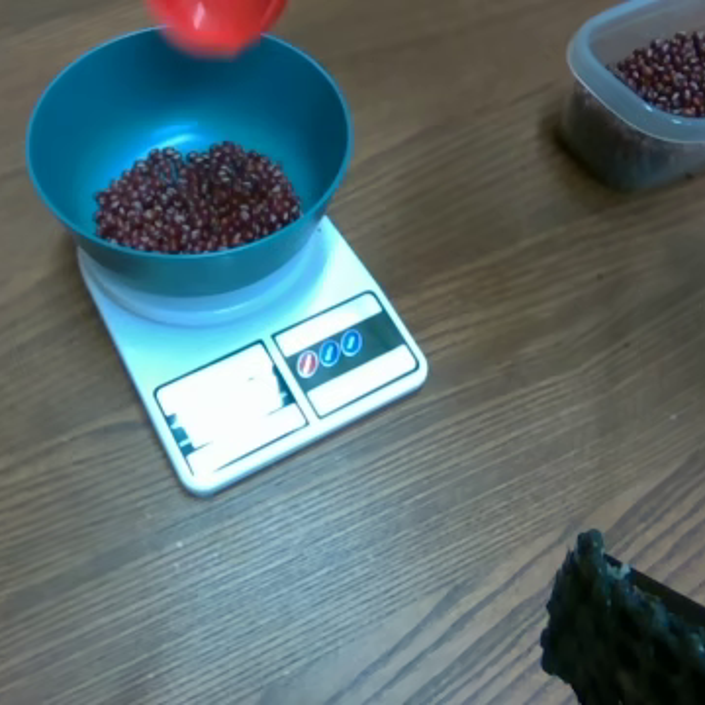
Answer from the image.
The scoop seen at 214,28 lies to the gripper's left.
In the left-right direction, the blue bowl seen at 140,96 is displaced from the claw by 0.075 m to the left.
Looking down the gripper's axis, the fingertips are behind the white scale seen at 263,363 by 0.246 m.
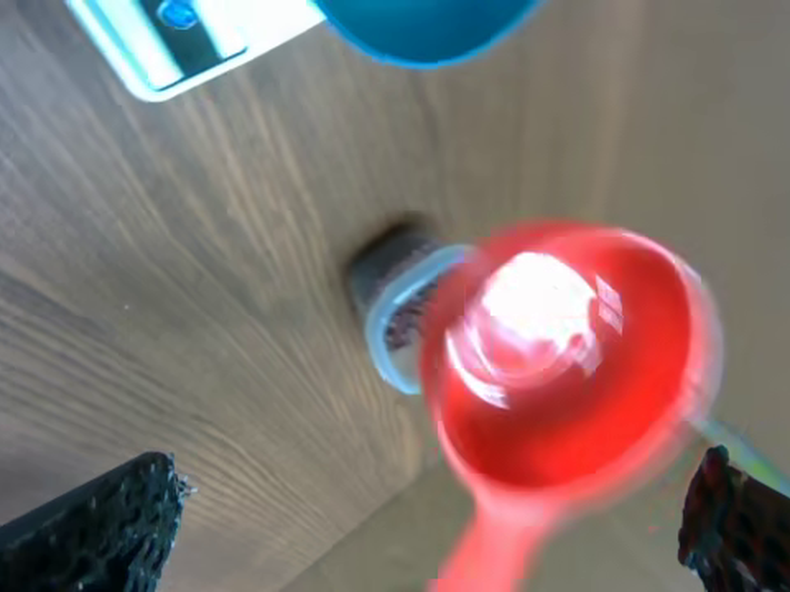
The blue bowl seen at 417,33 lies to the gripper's left.
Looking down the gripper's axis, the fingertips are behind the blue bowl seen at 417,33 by 0.222 m.
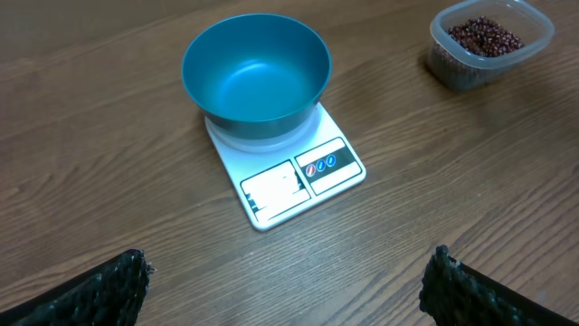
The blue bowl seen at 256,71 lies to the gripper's left.
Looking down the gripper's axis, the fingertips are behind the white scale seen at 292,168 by 0.248 m.
